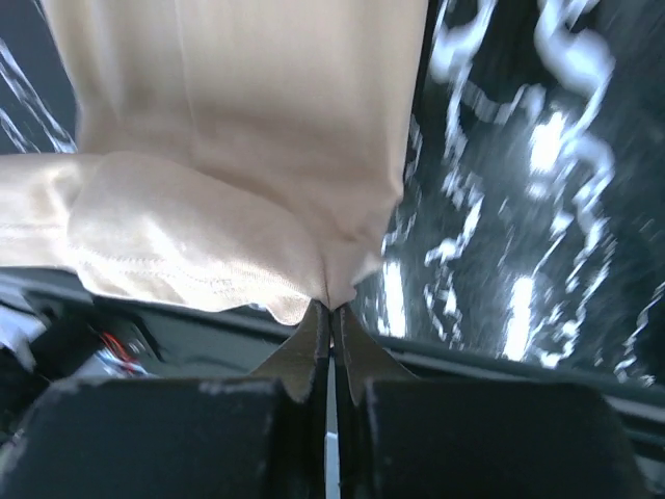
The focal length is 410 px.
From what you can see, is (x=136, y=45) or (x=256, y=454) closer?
(x=256, y=454)

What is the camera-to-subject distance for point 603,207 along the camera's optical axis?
0.582 ft

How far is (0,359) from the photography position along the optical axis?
39.9 cm

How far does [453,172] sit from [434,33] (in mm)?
61

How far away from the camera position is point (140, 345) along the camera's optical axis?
1.512ft

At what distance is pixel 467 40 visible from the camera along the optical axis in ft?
0.522

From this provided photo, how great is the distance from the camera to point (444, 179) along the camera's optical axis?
19.9cm

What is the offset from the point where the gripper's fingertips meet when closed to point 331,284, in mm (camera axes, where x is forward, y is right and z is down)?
(-17, 0, -10)

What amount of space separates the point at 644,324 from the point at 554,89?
132 millimetres

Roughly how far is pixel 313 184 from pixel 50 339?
0.395 meters

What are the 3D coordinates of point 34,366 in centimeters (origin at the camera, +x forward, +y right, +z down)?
(41.3, -31.0, 11.5)

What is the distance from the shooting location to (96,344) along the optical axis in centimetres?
46.9

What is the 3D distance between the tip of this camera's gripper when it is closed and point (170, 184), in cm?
8.2

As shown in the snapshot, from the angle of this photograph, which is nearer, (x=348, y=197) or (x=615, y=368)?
(x=348, y=197)

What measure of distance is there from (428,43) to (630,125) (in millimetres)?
85

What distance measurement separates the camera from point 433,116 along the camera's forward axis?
18.2 cm

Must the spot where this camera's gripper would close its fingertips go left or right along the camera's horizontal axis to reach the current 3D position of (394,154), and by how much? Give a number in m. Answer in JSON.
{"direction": "right", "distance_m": 0.029}

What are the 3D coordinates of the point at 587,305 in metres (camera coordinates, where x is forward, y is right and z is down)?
(0.210, 0.131, 0.027)

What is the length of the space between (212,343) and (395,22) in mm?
327

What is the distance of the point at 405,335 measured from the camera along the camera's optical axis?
0.280 m

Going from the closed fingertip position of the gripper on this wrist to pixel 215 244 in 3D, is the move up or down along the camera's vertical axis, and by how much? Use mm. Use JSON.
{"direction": "up", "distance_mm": 23}

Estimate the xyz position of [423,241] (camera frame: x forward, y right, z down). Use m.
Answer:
(0.226, 0.048, -0.007)

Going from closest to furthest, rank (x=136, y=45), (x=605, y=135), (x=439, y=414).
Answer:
(x=439, y=414)
(x=605, y=135)
(x=136, y=45)

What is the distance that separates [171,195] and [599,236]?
0.188 meters

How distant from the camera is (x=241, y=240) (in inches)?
5.78

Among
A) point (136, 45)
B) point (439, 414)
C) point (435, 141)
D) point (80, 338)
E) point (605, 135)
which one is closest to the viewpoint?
point (439, 414)

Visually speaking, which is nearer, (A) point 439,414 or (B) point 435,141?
(A) point 439,414
